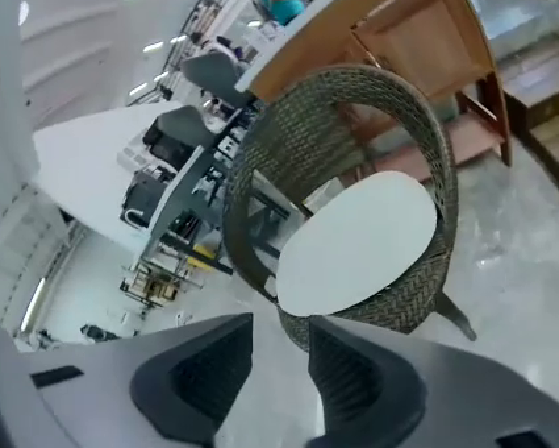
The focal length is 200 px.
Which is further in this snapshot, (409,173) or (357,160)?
(409,173)

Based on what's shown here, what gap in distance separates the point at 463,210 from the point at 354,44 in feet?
2.114

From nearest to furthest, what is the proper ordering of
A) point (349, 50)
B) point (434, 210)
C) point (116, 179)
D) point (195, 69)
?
point (434, 210) → point (349, 50) → point (195, 69) → point (116, 179)

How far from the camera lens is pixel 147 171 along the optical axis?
98.79 inches

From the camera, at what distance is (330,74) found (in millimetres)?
330

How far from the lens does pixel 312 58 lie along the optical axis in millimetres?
386

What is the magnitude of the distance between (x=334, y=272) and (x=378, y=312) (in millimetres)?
131

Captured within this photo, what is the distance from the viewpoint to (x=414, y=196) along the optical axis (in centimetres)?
33.7

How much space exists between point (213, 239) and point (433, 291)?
6.110ft

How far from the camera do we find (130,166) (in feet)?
11.050

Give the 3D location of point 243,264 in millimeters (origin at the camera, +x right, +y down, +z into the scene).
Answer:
(-96, 109, 526)

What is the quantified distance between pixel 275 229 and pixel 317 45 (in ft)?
3.940

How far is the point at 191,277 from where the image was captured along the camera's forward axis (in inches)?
98.56

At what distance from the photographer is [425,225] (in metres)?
0.293

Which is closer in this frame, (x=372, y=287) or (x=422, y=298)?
(x=422, y=298)

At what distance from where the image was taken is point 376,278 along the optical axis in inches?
12.50

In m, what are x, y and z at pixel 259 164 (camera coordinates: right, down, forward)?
(-0.057, -0.172, 0.553)

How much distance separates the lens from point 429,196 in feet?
1.021

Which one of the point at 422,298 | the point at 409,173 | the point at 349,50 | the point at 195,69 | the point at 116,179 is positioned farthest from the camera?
the point at 116,179

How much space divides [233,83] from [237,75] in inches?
2.16

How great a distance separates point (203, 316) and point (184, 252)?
680 millimetres

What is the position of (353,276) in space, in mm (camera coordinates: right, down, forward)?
(142, 101, 361)

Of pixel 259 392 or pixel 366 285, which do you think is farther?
pixel 259 392
